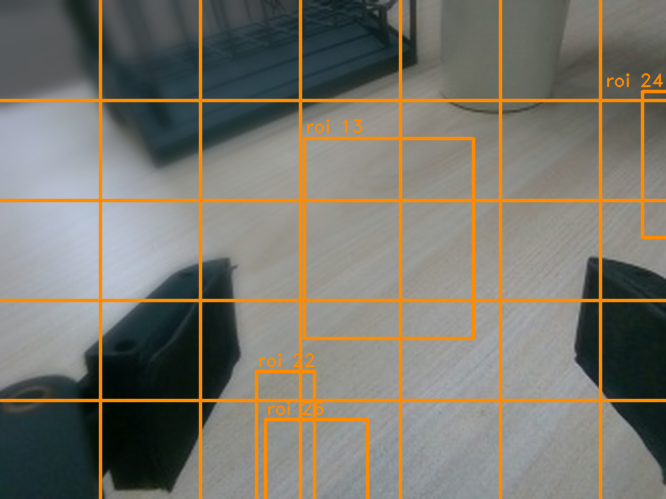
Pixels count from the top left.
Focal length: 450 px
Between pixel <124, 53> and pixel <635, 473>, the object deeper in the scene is pixel <124, 53>.
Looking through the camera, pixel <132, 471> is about 70mm away.
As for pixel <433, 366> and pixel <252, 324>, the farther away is pixel <252, 324>.
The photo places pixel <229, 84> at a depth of 327mm.
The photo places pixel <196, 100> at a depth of 314mm.
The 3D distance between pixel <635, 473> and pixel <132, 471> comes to 127mm.
